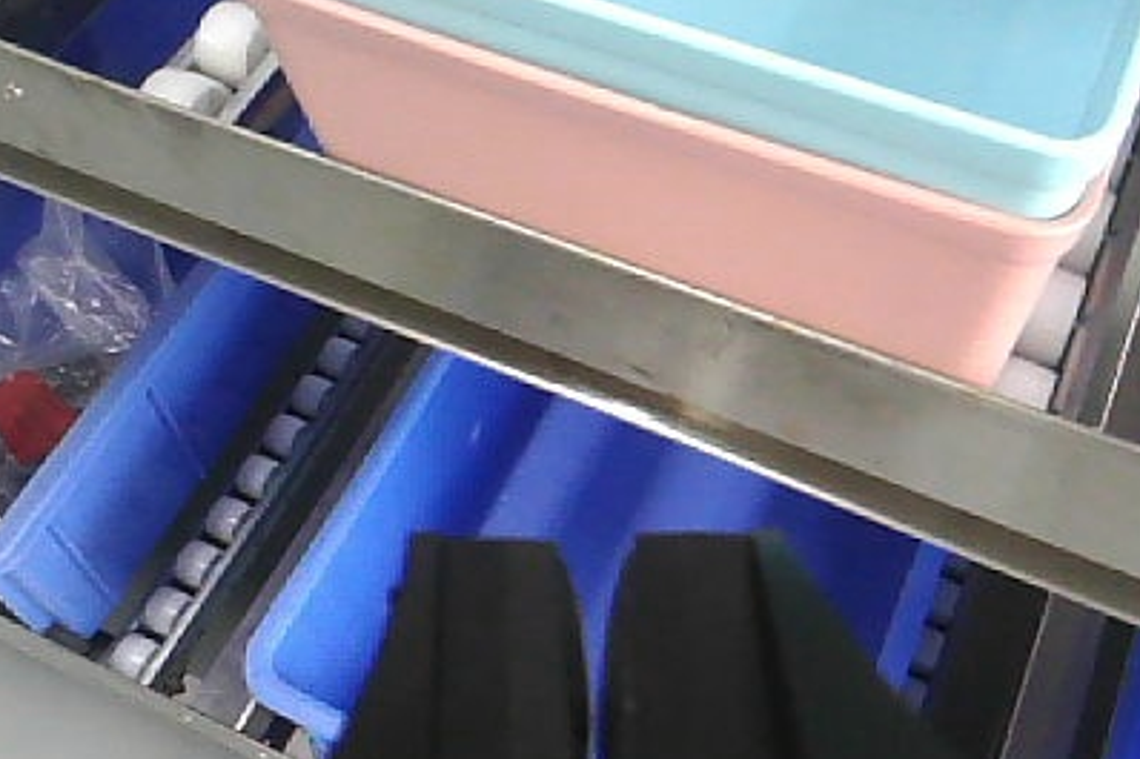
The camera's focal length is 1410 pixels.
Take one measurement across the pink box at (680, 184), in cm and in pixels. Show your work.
True size ≈ 21.5 cm
Opposite edges: (291, 79), (1043, 283)
Apparent size = √((1043 - 291)² + (283 - 79)²) = 779 px
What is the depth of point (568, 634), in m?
0.101
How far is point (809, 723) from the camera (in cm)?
8.5
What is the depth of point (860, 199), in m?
0.332
